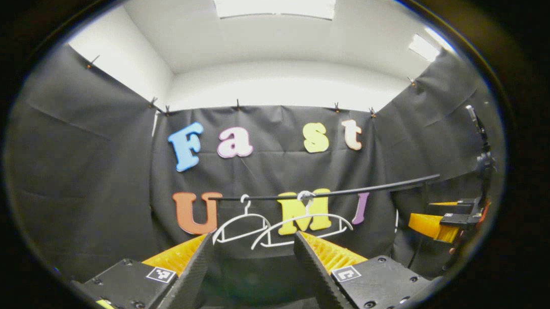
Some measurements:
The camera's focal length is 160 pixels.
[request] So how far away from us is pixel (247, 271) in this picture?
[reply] about 69 cm
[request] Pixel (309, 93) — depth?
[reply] about 176 cm
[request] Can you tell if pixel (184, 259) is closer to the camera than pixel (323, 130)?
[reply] yes
